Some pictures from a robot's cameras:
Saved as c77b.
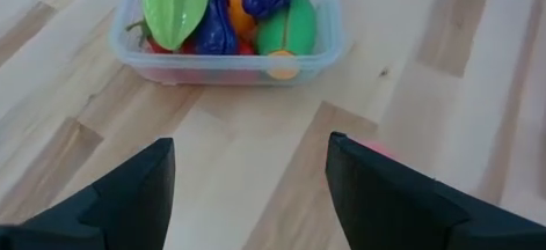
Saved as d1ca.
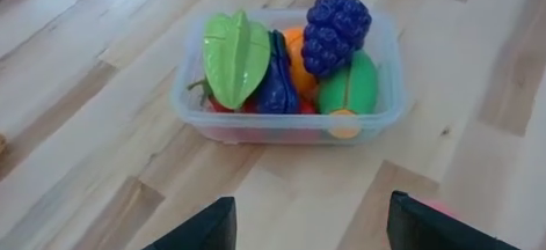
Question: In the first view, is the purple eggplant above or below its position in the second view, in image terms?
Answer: above

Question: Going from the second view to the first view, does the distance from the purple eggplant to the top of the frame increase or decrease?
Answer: decrease

